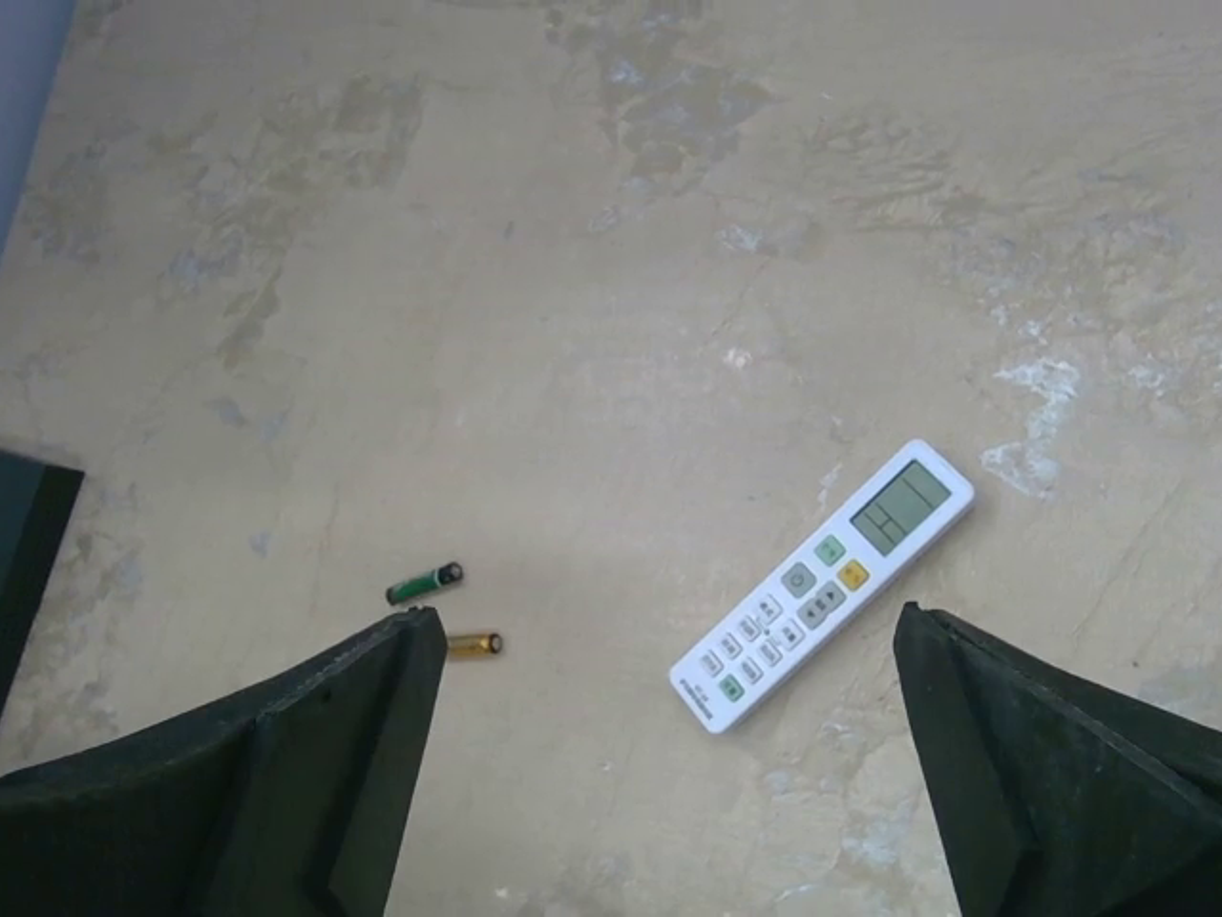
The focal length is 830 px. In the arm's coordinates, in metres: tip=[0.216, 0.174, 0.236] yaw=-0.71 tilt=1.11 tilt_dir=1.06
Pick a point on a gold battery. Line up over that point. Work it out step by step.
Gold battery: at (470, 644)
Going straight down, the gripper lands at: (878, 658)
Offset right in the image ≈ -0.196 m
Offset up in the image ≈ 0.009 m
Image right, in the arm's axes = (cos(yaw), sin(yaw)) = (cos(-0.71), sin(-0.71)) = (0.758, -0.652)
Image up, in the arm's axes = (-sin(yaw), cos(yaw)) = (0.652, 0.758)
Move = offset right * image right + offset up * image up = -0.196 * (0.758, -0.652) + 0.009 * (0.652, 0.758) = (-0.143, 0.135) m
New position = tip + move = (0.216, 0.174) + (-0.143, 0.135) = (0.073, 0.309) m
Length of the move = sqrt((-0.143)^2 + 0.135^2) = 0.197 m
Lined up to begin with (within 0.02 m)? 0.197 >= 0.02, so no
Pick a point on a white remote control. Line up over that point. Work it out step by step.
White remote control: at (915, 497)
Going straight down, the gripper lands at: (878, 658)
Offset right in the image ≈ 0.022 m
Offset up in the image ≈ 0.063 m
Image right, in the arm's axes = (cos(yaw), sin(yaw)) = (cos(-0.71), sin(-0.71)) = (0.758, -0.652)
Image up, in the arm's axes = (-sin(yaw), cos(yaw)) = (0.652, 0.758)
Move = offset right * image right + offset up * image up = 0.022 * (0.758, -0.652) + 0.063 * (0.652, 0.758) = (0.058, 0.033) m
New position = tip + move = (0.216, 0.174) + (0.058, 0.033) = (0.274, 0.207) m
Length of the move = sqrt(0.058^2 + 0.033^2) = 0.067 m
Lined up to begin with (within 0.02 m)? 0.067 >= 0.02, so no
